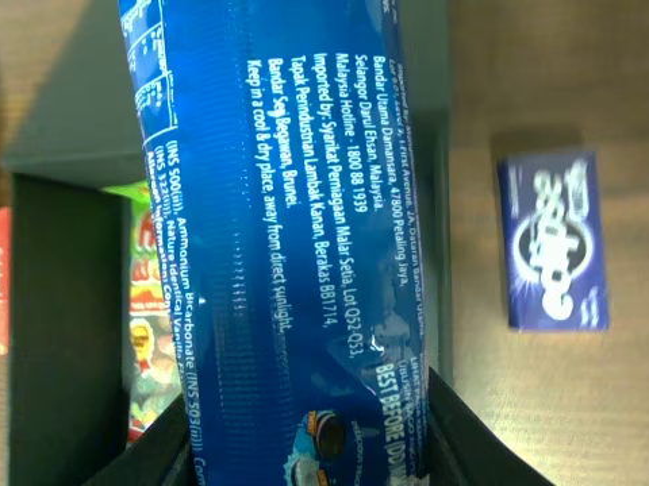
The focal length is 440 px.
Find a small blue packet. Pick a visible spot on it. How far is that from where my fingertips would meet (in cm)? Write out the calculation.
Where the fingertips would meet: at (306, 401), depth ≈ 9.5 cm
Small blue packet: at (549, 186), depth ≈ 18.7 cm
Forward = object depth - fingertip depth = 18.7 - 9.5 = 9.2 cm
Right of the fingertips ≈ 10.4 cm
Down from the fingertips ≈ -5.8 cm
Straight-line distance = √(forward² + right² + down²) = √(9.2² + 10.4² + (-5.8)²) = 15.0 cm
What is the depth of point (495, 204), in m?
0.215
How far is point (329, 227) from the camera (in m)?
0.061
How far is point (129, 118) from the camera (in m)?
0.193
